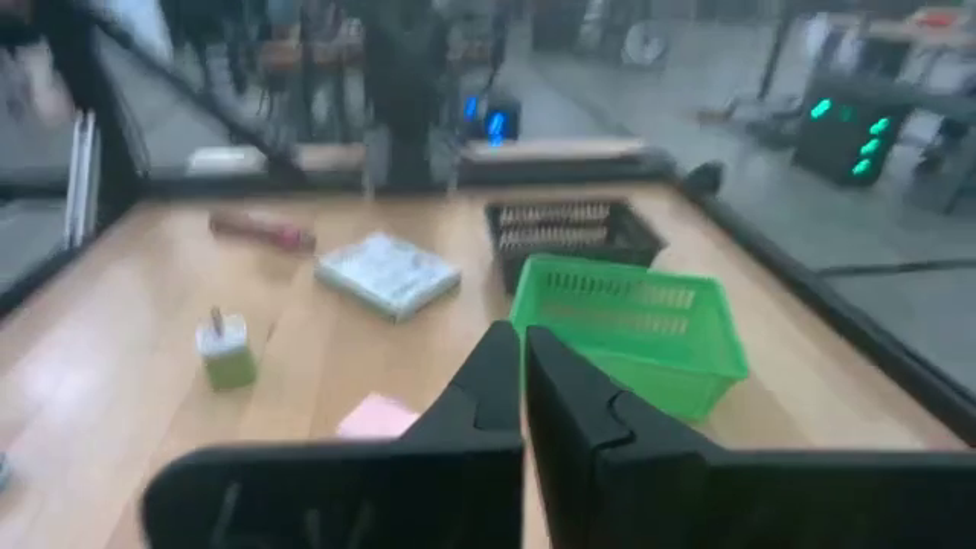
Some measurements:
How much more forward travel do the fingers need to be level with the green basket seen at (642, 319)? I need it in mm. 273 mm
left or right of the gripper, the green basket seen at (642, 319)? right
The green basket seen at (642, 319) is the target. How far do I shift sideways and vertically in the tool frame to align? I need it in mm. right 118 mm, down 124 mm
